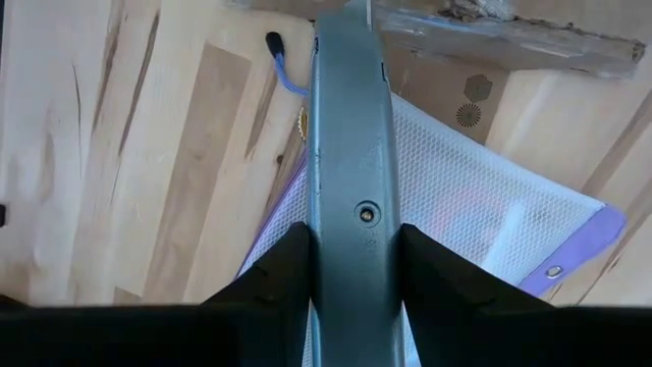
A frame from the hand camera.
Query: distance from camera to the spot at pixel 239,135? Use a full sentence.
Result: The z-distance from the camera to the spot at pixel 239,135 is 29.3 centimetres.
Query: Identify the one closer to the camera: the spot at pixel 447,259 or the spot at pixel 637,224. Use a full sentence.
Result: Checking the spot at pixel 447,259 against the spot at pixel 637,224, the one with less depth is the spot at pixel 447,259.
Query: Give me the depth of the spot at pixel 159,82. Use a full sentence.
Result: Judging by eye, the spot at pixel 159,82 is 28.9 centimetres from the camera.
